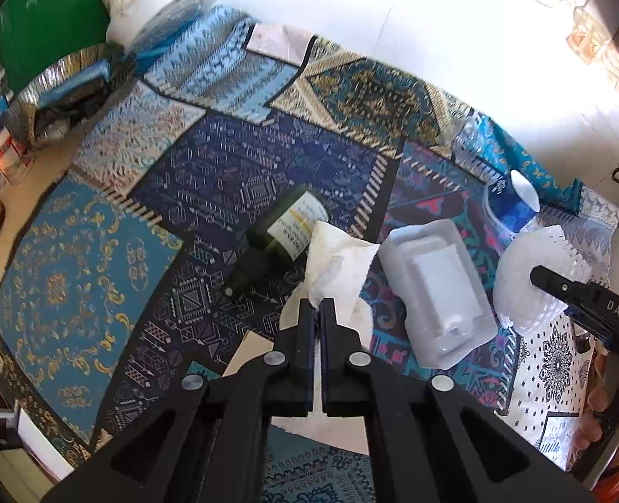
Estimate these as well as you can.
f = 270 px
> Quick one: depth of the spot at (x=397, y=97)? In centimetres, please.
27.6
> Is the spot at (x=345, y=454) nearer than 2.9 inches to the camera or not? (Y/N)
N
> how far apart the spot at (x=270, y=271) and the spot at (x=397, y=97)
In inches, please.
10.5
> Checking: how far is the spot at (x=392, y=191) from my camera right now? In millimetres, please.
233
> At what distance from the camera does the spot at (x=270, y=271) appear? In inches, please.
6.3
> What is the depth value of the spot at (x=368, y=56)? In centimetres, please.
26.2
